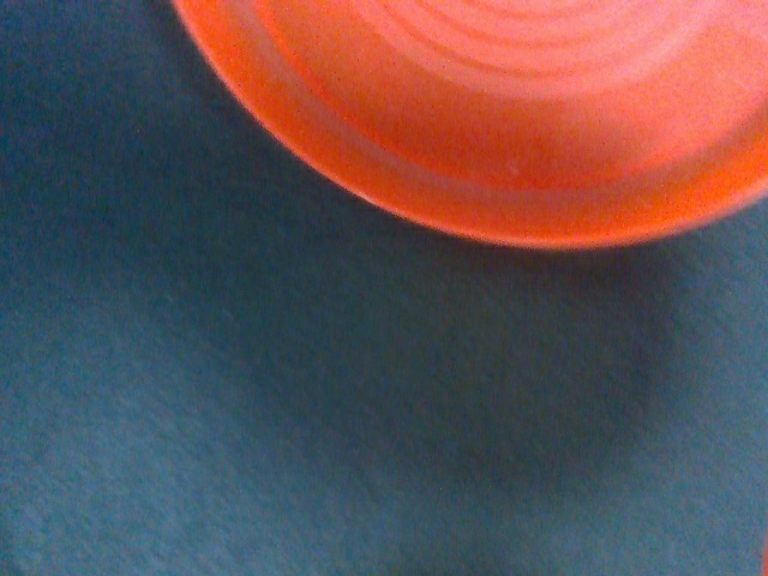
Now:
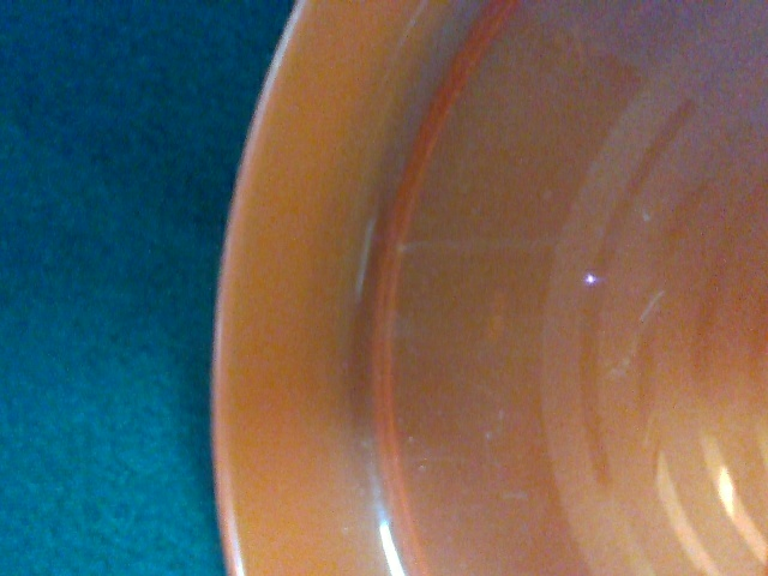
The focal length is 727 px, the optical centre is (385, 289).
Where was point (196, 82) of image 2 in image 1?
out of view
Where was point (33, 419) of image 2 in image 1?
[78, 24]
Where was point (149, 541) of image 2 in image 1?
[152, 71]
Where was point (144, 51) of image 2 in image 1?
out of view
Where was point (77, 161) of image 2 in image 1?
out of view
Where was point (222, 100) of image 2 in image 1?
out of view
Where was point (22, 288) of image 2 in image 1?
out of view
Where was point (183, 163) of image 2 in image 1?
out of view
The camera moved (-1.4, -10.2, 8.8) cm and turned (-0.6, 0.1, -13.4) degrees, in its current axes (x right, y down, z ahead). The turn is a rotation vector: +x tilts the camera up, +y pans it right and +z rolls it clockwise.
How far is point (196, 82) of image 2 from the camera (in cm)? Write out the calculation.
Match in image 1: out of view, so can't triangulate
Depth ≈ 9.6 cm
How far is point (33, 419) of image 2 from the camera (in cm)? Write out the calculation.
Match in image 1: (78, 24)
Lens distortion: small
With the camera's turn undone = (78, 24) rotated by (0.6, -0.1, 13.4) degrees = (146, -49)
Disparity in y = -49 - 419 = -468 px
Pixels from centre = -49 - 289 = -338 px
Depth = (focal length · move down - pixels from centre · move ahead) / disparity = (727 · (-10.2) - (-338) · 8.8) / (-468) = (-7415.4 - (-2974.4)) / (-468) = -4441 / (-468) = 9.5 cm
